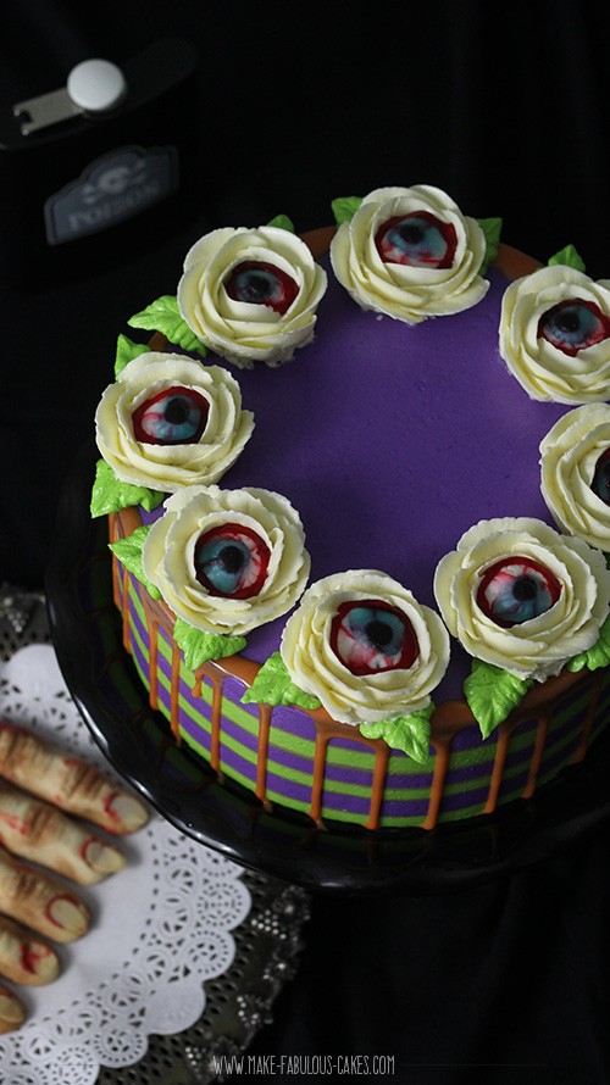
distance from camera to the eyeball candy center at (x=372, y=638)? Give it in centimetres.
80.7 cm.
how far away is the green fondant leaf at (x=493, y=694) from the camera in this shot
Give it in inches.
32.2 in.
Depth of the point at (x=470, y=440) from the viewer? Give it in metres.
0.881 m.
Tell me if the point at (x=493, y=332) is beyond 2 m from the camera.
No.
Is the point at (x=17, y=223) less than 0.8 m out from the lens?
No.
